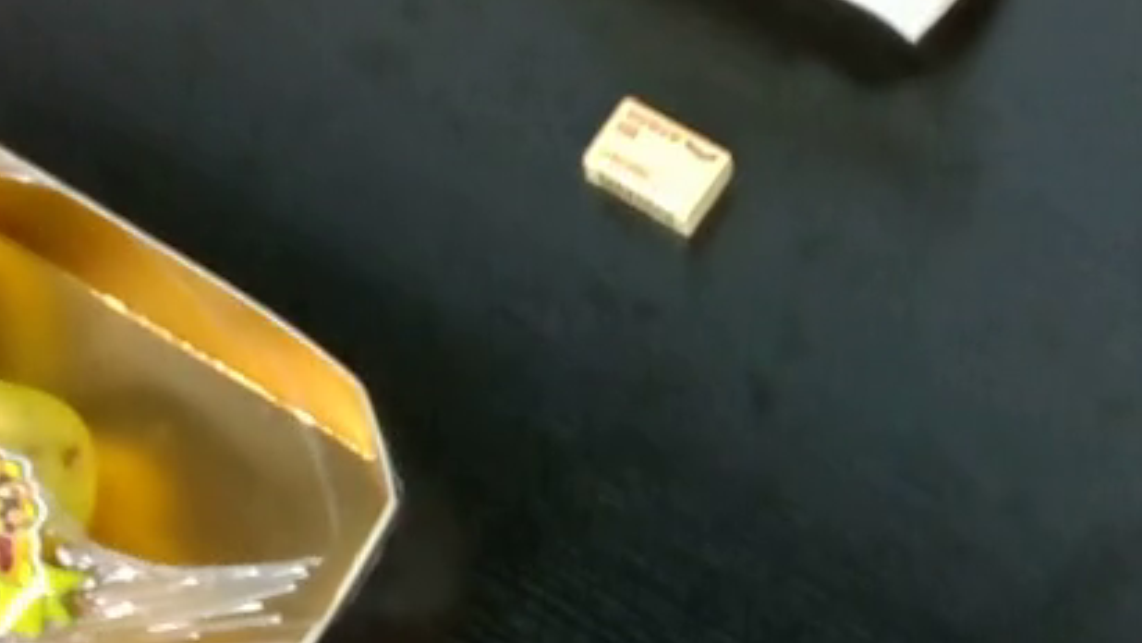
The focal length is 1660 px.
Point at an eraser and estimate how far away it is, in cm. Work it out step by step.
Location: (644, 159)
Edge pixels: (599, 132), (717, 200)
Span in pixels = √((717 − 599)² + (200 − 132)²) = 136 px
Physical span ≈ 3.4 cm
Distance from the camera = focal length × physical span ÷ span in pixels = 1660 × 3.4 ÷ 136 = 41.5 cm
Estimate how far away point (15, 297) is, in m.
0.41
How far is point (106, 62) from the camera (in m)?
0.42
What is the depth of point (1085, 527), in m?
0.40
